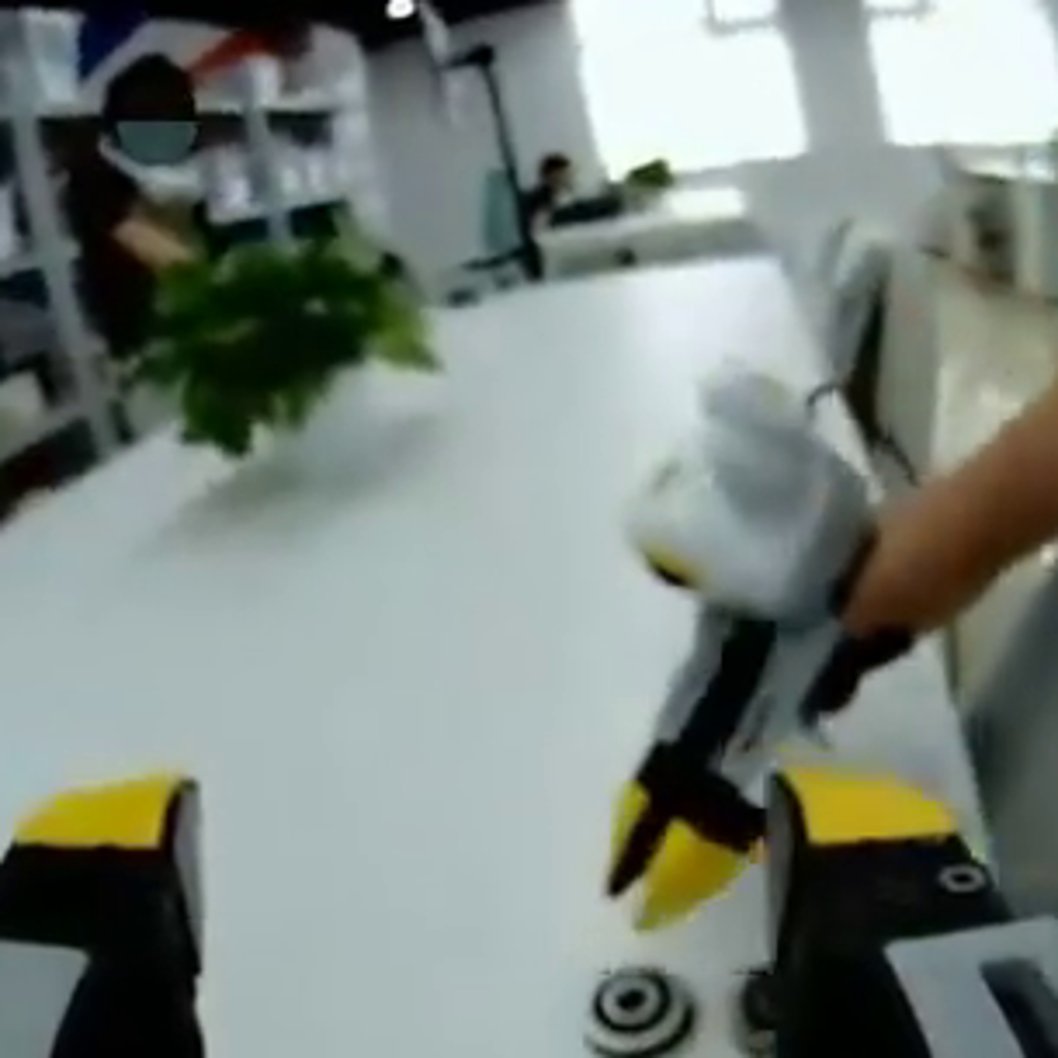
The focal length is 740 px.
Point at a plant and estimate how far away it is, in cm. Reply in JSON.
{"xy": [254, 331], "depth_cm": 77.1}
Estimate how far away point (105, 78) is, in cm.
295.8
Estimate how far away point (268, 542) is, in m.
0.74
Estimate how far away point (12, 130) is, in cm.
205.1
